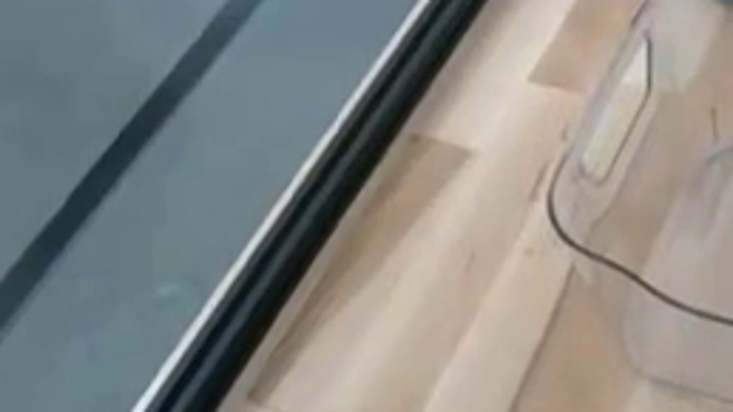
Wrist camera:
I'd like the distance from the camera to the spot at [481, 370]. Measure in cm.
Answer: About 42.0 centimetres
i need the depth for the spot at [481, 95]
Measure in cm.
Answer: About 52.5 centimetres
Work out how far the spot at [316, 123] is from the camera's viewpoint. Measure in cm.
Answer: About 178.5 centimetres
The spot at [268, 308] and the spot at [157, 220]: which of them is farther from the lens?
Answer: The spot at [157, 220]
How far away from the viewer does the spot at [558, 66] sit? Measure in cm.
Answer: About 52.1 centimetres
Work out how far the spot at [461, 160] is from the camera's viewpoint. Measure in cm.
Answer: About 50.2 centimetres
